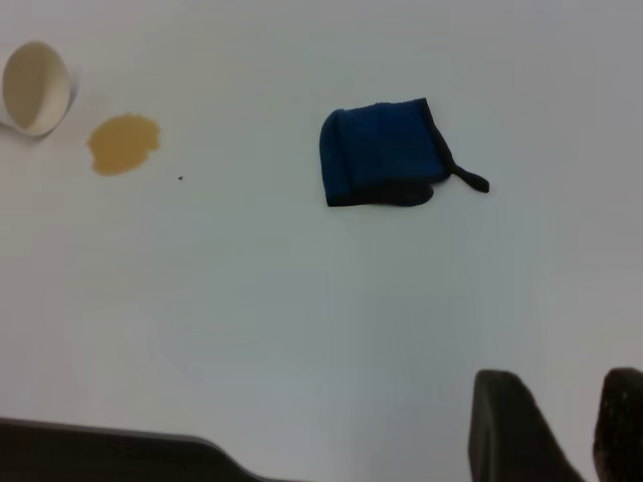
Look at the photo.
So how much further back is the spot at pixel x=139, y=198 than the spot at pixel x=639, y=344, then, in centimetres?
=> About 8.1 cm
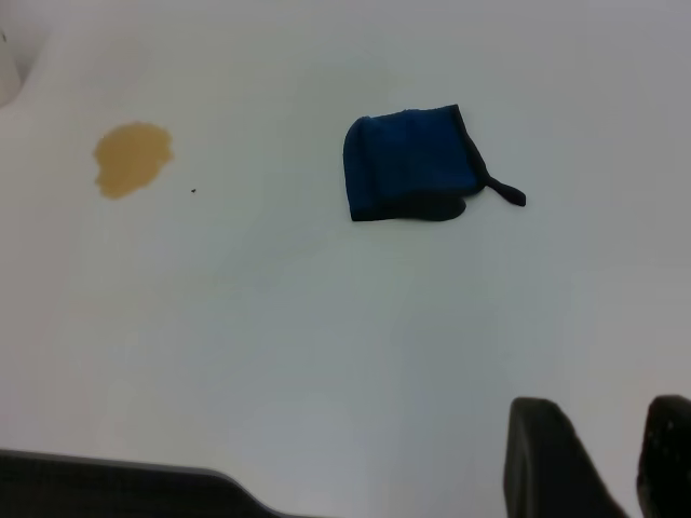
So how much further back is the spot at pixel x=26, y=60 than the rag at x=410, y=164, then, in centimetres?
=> About 9.2 cm
